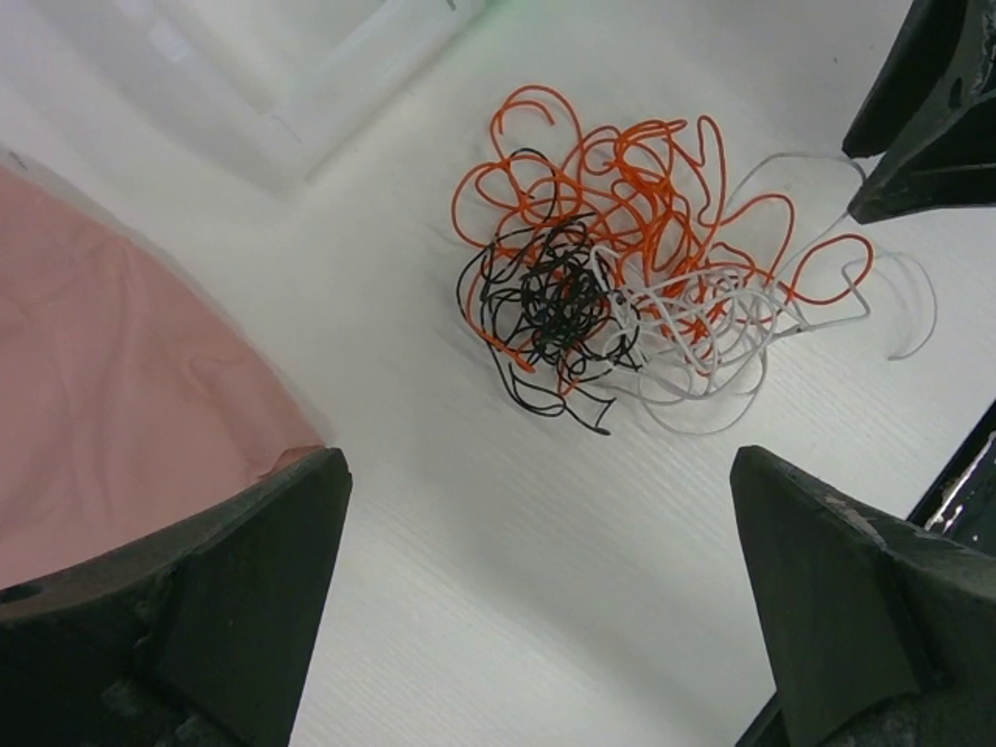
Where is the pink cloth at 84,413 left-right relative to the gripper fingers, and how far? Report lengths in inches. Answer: 8.0 inches left
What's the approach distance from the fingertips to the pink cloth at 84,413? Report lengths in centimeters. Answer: 9.6 centimeters
